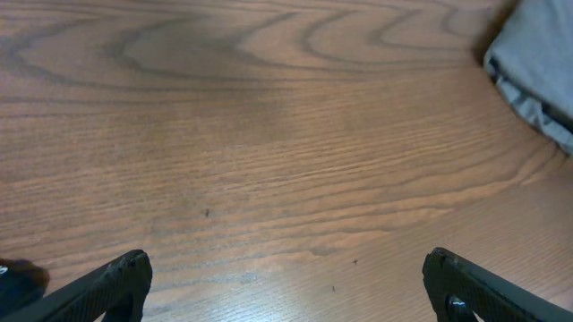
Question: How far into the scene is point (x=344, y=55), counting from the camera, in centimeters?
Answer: 36.8 centimeters

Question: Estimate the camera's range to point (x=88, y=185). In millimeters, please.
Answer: 257 millimeters

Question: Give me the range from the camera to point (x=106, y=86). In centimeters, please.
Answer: 27.5 centimeters

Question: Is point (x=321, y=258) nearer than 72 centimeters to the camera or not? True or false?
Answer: true

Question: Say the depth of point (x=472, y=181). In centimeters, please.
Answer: 40.1 centimeters

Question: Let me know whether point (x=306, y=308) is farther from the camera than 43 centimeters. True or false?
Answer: false

